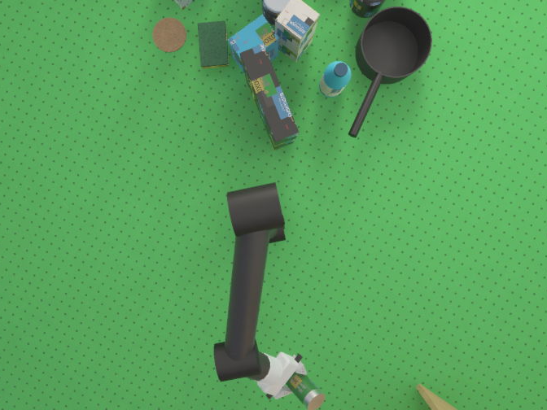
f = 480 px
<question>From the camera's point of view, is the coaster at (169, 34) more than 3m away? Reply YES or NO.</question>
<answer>NO</answer>
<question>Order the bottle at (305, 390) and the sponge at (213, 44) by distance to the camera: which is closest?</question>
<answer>the bottle</answer>
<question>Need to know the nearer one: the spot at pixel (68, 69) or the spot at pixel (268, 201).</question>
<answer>the spot at pixel (268, 201)</answer>
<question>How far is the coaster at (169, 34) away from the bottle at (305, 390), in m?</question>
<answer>0.94m</answer>
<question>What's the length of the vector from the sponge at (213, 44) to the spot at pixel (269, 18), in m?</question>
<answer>0.16m</answer>
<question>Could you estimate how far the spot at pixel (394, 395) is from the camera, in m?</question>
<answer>1.32m</answer>
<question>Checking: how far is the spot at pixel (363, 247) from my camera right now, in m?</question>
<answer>1.30m</answer>
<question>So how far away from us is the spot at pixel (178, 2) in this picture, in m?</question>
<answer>1.21m</answer>
